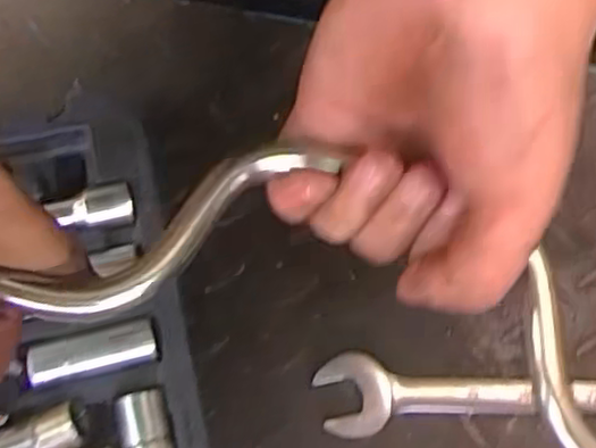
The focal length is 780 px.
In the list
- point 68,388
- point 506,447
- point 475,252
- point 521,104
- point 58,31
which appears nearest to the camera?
point 521,104

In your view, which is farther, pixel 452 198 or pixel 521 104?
pixel 452 198

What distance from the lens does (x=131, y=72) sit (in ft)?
1.514

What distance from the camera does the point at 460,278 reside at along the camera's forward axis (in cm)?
24.5

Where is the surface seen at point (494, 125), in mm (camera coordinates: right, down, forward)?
(56, -28, 219)

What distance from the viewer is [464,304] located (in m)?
0.249

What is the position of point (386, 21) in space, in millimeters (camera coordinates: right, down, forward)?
(26, -60, 229)

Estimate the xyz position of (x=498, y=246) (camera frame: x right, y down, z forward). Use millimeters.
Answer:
(61, 7, 234)

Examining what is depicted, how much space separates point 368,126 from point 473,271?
0.209 feet

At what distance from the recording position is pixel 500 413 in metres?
0.405

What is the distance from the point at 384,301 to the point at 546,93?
0.750 feet

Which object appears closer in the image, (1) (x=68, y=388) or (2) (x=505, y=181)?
(2) (x=505, y=181)

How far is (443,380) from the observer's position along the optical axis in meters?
0.405

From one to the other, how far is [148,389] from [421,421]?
0.462 feet

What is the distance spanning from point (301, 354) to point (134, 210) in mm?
115

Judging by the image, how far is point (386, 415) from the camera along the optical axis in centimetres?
40.1

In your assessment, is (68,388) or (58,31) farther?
(58,31)

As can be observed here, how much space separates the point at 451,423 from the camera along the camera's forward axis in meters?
0.403

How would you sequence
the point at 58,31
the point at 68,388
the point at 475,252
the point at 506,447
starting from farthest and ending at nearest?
the point at 58,31, the point at 506,447, the point at 68,388, the point at 475,252

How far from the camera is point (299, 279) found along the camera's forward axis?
0.428m

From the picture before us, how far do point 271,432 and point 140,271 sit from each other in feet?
0.606

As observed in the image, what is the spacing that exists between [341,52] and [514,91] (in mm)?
59

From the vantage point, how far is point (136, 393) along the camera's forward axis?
36.0 cm
